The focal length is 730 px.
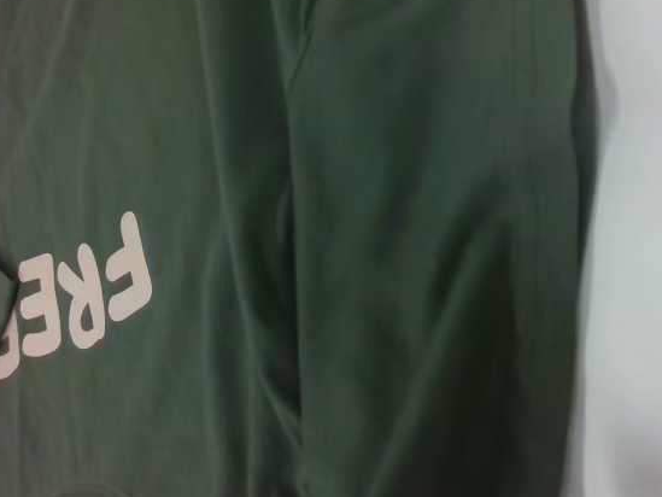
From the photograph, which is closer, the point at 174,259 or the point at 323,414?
the point at 323,414

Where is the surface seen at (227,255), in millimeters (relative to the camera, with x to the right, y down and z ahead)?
(-42, 3, 299)

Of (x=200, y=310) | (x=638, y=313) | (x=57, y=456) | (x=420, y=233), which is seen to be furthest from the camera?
(x=57, y=456)

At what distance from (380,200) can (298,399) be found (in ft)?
0.253

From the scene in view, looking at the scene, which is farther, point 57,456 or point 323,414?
point 57,456

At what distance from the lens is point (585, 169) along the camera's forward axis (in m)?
0.210

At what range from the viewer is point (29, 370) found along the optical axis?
39.9 centimetres

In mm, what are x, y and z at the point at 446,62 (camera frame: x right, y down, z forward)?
(37, -59, 233)

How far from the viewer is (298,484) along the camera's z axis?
0.268 metres

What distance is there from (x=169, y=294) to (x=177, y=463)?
0.073 m

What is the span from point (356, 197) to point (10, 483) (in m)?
0.282

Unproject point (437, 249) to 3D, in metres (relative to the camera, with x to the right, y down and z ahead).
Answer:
(0.034, 0.000, 0.232)

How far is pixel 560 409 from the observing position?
0.690 ft

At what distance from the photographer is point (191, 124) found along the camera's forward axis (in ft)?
1.052

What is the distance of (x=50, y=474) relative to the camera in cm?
38.1

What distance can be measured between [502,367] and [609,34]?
0.329ft

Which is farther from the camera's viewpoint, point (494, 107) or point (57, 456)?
point (57, 456)

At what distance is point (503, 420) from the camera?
218 mm

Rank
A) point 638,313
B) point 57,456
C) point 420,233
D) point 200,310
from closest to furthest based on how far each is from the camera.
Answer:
point 638,313 < point 420,233 < point 200,310 < point 57,456

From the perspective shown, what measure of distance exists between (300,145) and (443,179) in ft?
0.191

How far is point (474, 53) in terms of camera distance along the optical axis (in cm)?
22.8

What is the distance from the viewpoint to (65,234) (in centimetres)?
38.2

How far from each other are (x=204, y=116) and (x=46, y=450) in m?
0.199
